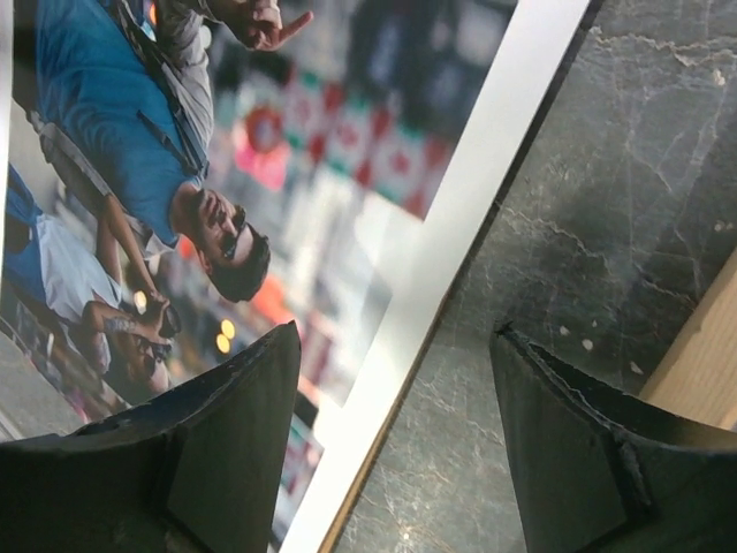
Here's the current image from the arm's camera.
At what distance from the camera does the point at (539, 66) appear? Roughly 0.128 metres
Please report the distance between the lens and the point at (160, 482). Roughly 0.065 metres
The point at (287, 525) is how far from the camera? Roughly 0.223 metres
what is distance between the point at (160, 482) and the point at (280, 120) Roughly 0.145 metres
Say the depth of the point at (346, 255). Roughly 0.179 metres
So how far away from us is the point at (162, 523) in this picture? Roughly 0.067 metres
